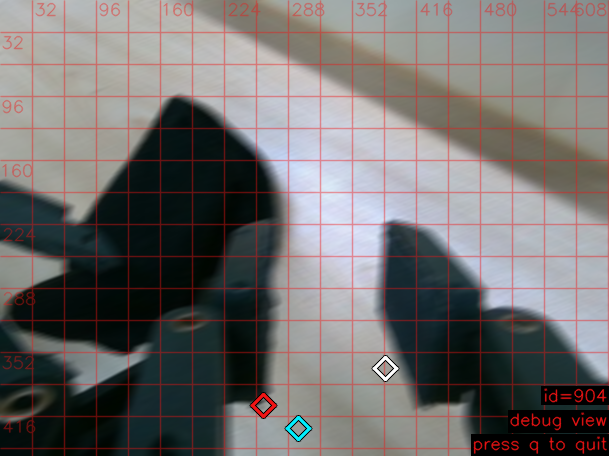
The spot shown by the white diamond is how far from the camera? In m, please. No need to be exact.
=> 0.16 m.
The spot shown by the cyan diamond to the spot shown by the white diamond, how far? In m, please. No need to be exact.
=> 0.04 m.
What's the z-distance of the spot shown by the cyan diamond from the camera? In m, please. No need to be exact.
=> 0.16 m.
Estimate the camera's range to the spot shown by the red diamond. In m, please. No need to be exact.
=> 0.17 m.
